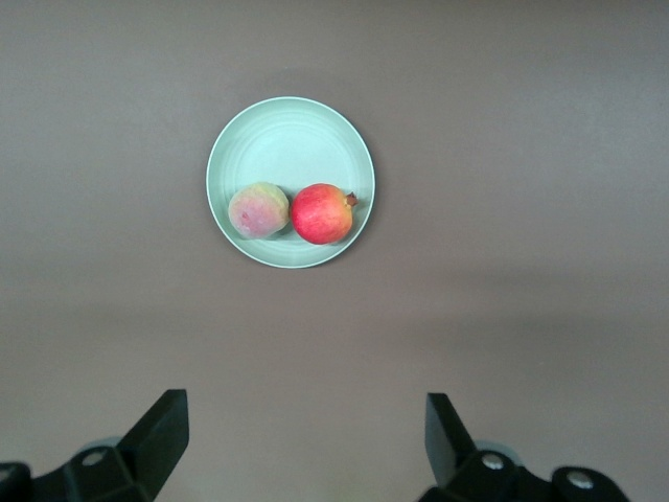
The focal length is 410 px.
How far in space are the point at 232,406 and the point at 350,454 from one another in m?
0.202

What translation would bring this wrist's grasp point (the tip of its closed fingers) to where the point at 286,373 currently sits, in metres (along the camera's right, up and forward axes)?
(-0.066, -0.125, 0.454)

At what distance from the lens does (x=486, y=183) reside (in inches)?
21.65

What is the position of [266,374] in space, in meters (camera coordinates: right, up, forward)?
(-0.109, -0.188, 0.620)

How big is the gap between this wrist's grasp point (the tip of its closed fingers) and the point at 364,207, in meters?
0.402

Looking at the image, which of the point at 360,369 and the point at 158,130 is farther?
the point at 360,369

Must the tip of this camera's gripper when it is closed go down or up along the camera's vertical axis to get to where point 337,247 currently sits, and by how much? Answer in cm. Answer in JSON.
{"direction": "up", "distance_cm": 6.7}

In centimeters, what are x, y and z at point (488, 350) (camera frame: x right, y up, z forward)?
(22.3, -14.5, 59.4)

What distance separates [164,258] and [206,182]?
0.140m

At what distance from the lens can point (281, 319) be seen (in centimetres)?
60.2

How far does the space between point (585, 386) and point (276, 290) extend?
1.578ft

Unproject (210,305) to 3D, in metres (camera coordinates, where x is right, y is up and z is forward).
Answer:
(-0.189, -0.080, 0.604)

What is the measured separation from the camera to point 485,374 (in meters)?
0.601

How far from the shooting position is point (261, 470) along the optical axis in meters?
0.652

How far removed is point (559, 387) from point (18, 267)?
83.5 cm

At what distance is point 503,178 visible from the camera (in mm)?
547

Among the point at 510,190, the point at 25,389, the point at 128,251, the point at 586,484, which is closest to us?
the point at 586,484

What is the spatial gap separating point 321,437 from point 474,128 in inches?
20.16

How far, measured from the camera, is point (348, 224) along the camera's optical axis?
513mm

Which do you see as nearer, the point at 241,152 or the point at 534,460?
the point at 241,152

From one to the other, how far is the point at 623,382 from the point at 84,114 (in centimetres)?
86.7

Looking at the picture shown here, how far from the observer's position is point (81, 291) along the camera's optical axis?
2.000ft

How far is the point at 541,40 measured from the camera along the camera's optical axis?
51.3cm

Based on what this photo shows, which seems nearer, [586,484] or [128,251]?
[586,484]

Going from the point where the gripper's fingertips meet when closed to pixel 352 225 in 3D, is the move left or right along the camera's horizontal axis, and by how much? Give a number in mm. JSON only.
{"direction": "right", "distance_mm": 32}

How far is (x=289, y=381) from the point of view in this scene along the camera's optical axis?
0.620 meters

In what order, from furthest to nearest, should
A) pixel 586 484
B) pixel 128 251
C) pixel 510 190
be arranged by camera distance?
pixel 128 251
pixel 510 190
pixel 586 484
